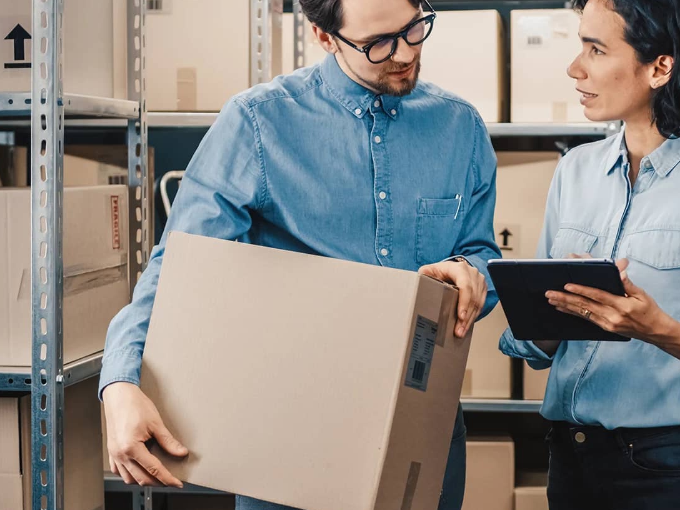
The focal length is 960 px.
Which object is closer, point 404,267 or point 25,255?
point 404,267

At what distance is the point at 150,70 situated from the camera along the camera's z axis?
8.09 ft

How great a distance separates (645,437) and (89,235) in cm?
93

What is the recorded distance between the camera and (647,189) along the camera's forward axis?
1.57 metres

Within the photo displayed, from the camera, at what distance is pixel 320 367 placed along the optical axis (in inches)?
41.0

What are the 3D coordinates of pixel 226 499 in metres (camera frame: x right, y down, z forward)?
(-0.32, 0.69, 2.72)

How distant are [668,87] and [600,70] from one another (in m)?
0.11

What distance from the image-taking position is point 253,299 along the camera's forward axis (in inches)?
41.7

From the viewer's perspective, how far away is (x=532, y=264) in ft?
4.07

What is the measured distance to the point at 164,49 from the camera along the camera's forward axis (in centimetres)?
246

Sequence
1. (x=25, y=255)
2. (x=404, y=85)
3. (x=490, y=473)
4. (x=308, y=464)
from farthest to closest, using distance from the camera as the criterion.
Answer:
1. (x=490, y=473)
2. (x=25, y=255)
3. (x=404, y=85)
4. (x=308, y=464)

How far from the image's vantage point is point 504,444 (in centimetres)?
275

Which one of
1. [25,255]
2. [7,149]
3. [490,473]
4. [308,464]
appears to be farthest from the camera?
[490,473]

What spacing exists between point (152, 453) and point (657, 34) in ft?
3.43

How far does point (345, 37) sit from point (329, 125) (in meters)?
0.11

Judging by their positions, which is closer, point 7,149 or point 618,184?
point 618,184

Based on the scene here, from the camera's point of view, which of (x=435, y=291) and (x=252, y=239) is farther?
(x=252, y=239)

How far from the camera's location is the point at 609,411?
1480mm

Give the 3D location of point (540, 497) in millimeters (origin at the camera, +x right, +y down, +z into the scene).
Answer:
(552, 673, 2747)

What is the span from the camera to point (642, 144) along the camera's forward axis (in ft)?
5.30

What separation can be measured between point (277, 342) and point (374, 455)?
0.16 m

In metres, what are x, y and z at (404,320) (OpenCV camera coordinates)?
(0.07, 0.07, 1.03)

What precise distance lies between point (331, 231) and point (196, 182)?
0.60 ft
